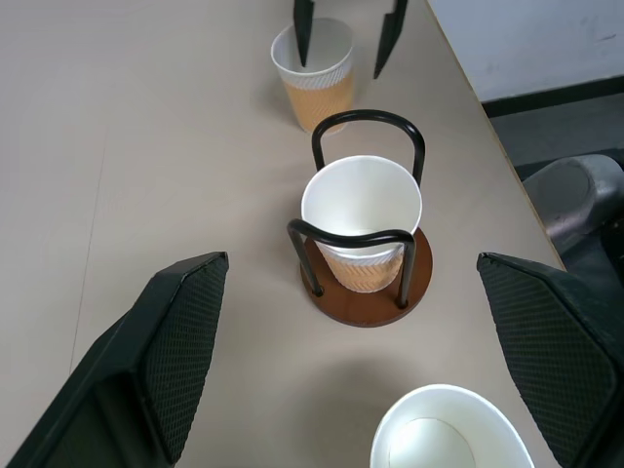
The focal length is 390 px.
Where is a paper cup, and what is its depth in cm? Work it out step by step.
Pixel: (319, 87)
Endpoints: (285, 85), (351, 57)
Span in pixels = √((351 − 285)² + (85 − 57)²) = 72 px
Actual span ≈ 5.8 cm
Depth = focal length × actual span ÷ span in pixels = 390 × 5.8 ÷ 72 = 31.4 cm
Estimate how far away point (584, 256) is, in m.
0.445
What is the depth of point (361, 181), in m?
0.261
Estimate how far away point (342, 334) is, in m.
0.295
